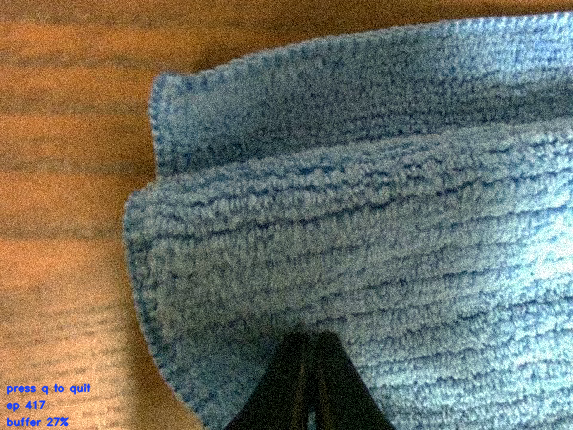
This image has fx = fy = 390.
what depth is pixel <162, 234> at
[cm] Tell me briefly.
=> The image puts pixel <162, 234> at a depth of 8.0 centimeters.
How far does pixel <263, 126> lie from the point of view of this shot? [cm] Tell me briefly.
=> The depth of pixel <263, 126> is 8.6 centimeters.
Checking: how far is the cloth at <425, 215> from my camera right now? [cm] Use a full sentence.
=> The distance between the lens and the cloth at <425, 215> is 8.3 centimeters.
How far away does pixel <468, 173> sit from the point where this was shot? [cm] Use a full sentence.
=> From the viewpoint of this photo, pixel <468, 173> is 8.2 centimeters away.
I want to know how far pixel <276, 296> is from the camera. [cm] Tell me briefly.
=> Looking through the camera, pixel <276, 296> is about 8.5 centimeters away.
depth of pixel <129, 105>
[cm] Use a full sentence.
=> From the look of it, pixel <129, 105> is 9.0 centimeters from the camera.
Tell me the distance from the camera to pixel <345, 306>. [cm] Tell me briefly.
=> The image puts pixel <345, 306> at a depth of 8.7 centimeters.
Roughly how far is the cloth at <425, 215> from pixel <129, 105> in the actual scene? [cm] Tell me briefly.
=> From the cloth at <425, 215> to pixel <129, 105> it is 7.1 centimeters.
